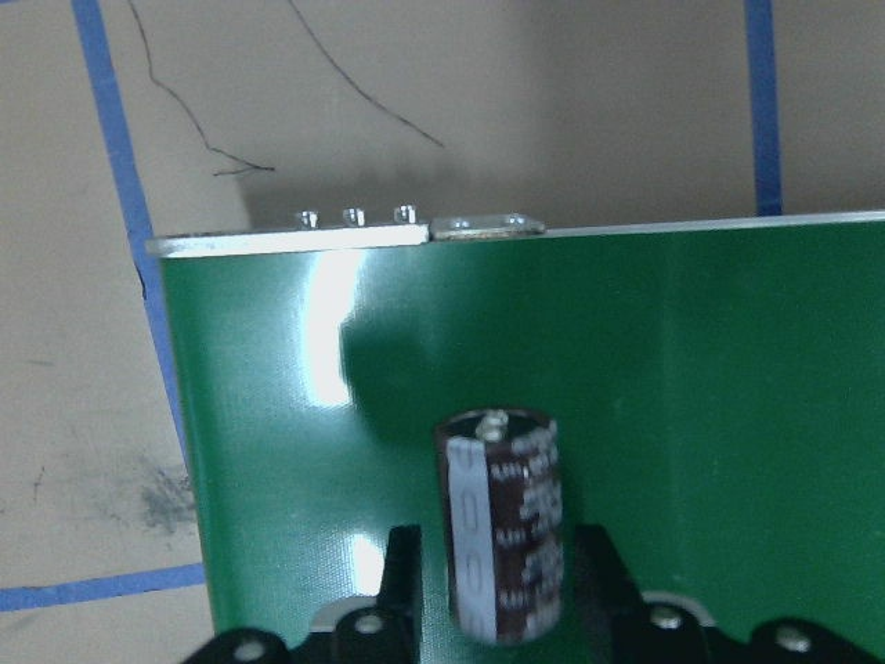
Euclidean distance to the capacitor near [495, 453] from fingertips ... 3.0 cm
